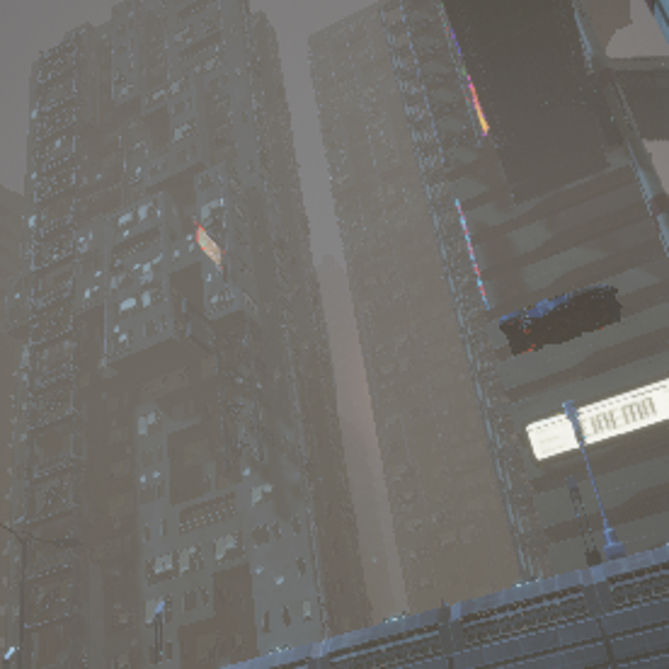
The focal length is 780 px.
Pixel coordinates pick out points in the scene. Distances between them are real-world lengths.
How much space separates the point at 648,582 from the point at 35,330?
5585 centimetres

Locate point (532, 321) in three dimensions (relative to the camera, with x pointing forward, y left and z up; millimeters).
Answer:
(29619, -7611, 372)

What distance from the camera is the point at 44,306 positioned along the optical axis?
69.3 metres

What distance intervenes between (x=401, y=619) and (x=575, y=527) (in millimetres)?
14990

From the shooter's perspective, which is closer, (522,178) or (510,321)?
(510,321)

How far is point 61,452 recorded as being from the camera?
203ft

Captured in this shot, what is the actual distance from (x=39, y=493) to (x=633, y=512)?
4580cm

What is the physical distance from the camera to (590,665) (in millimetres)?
26167

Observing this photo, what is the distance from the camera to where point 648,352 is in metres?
44.8

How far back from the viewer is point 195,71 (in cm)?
7793

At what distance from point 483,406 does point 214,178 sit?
30.3 metres

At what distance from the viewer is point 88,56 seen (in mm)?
86965

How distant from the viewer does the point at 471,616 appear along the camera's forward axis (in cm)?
2950

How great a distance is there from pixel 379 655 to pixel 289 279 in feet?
145

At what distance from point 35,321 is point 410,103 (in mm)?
36447

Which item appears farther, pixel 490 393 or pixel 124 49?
pixel 124 49

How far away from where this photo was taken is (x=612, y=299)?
2871 cm

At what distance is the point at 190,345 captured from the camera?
62.4 meters

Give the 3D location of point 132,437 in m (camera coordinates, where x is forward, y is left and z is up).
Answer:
(61.34, 15.59, -8.39)

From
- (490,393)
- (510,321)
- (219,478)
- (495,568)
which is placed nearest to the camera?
(510,321)

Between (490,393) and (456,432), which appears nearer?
(490,393)

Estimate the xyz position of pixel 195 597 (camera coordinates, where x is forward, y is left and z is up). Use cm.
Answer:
(5192, 952, -1820)

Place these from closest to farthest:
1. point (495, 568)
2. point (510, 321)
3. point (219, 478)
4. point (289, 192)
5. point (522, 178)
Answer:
point (510, 321) → point (522, 178) → point (219, 478) → point (495, 568) → point (289, 192)
